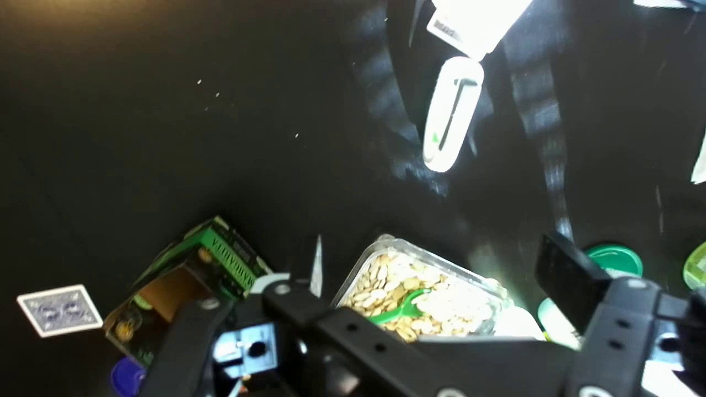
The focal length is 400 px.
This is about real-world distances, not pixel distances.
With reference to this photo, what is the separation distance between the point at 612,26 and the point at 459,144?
0.623 ft

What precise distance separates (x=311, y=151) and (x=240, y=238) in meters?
0.13

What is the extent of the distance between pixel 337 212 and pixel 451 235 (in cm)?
13.8

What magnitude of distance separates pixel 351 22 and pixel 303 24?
0.05 m

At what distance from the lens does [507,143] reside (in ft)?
1.42

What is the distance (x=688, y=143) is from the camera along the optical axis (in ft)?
1.42

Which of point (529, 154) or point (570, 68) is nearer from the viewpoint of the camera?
point (570, 68)

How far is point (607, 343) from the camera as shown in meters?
0.09

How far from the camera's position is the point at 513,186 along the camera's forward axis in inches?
17.87

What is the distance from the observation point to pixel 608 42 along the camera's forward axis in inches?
15.44

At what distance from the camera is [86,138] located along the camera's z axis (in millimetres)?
430

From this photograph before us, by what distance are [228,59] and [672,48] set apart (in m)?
0.43

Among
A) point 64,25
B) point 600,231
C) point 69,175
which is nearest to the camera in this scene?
point 64,25

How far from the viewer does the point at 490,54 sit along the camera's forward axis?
0.40 metres

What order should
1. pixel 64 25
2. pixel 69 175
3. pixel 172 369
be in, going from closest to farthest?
1. pixel 172 369
2. pixel 64 25
3. pixel 69 175

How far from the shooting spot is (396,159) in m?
0.44

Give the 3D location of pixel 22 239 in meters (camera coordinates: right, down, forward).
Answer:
(-0.394, 0.046, 0.479)

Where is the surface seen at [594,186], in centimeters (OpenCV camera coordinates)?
(26.7, -1.6, 45.3)

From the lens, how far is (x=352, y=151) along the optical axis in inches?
17.18

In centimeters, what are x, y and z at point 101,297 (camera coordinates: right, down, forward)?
(-32.2, 12.3, 51.4)

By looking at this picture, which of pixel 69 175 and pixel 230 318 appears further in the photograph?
pixel 69 175

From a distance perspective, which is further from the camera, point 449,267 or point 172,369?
point 449,267

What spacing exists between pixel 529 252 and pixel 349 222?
0.22 metres
